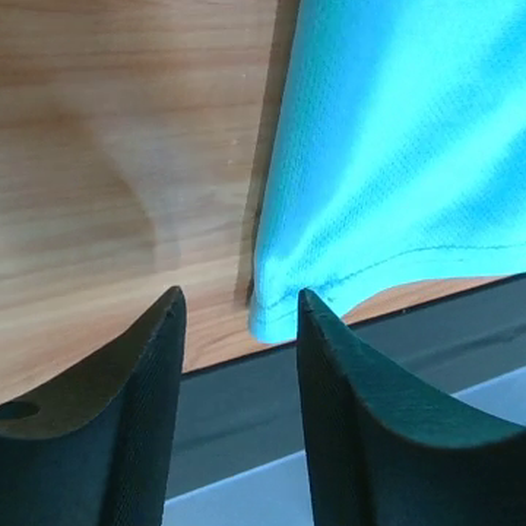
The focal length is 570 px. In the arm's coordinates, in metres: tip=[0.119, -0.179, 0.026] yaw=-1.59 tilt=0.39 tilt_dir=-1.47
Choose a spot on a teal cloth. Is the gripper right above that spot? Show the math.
Teal cloth: at (491, 103)
Going straight down, the gripper lands at: (214, 251)
Offset right in the image ≈ 0.075 m
Offset up in the image ≈ 0.036 m
Image right, in the arm's axes = (cos(yaw), sin(yaw)) = (cos(-1.59), sin(-1.59)) = (-0.019, -1.000)
Image up, in the arm's axes = (-sin(yaw), cos(yaw)) = (1.000, -0.019)
Move = offset right × image right + offset up × image up = 0.075 × (-0.019, -1.000) + 0.036 × (1.000, -0.019) = (0.035, -0.076) m
Goal = tip + move = (0.119, -0.179) + (0.035, -0.076) = (0.154, -0.255) m
Distance to move = √(0.035² + (-0.076)²) = 0.084 m
Lined up (within 0.02 m)? 0.084 ≥ 0.02, so no
